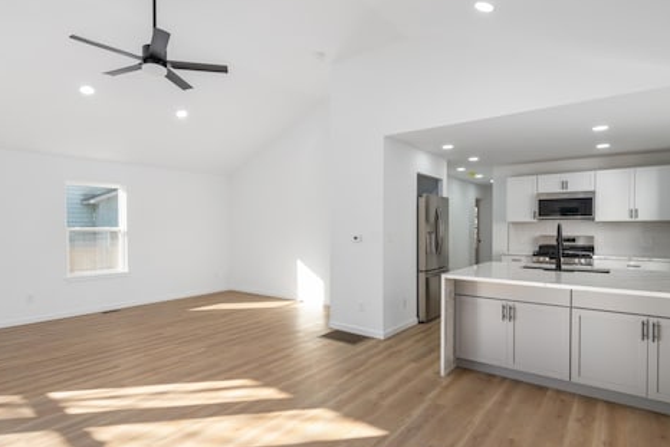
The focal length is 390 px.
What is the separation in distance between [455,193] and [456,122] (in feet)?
17.4

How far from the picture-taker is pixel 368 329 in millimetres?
4952

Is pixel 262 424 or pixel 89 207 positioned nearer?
pixel 262 424

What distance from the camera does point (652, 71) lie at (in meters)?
2.88

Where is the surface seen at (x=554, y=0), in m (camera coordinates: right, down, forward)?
(1.18, -1.20, 2.12)

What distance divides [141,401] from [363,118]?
3718mm

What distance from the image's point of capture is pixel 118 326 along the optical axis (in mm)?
5564

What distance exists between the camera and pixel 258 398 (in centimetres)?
328

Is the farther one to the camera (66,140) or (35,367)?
(66,140)

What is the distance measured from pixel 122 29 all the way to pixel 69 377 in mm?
3568

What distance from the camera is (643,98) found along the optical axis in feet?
10.2

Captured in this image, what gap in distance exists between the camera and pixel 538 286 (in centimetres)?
337

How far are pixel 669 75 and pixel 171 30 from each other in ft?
14.8

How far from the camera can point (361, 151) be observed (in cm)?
489

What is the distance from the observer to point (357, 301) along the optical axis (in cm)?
506

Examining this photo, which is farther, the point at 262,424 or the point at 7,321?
the point at 7,321

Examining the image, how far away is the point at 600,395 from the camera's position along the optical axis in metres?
3.25

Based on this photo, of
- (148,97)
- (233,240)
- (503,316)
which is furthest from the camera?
(233,240)

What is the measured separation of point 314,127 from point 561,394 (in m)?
5.41

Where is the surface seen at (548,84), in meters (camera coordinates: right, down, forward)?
(1.81, -1.18, 3.36)

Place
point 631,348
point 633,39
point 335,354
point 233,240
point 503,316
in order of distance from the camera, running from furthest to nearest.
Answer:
point 233,240 > point 335,354 > point 503,316 > point 631,348 > point 633,39

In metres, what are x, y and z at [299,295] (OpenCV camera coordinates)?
(-0.66, 1.33, 7.33)

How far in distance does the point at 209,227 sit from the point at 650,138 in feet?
23.7
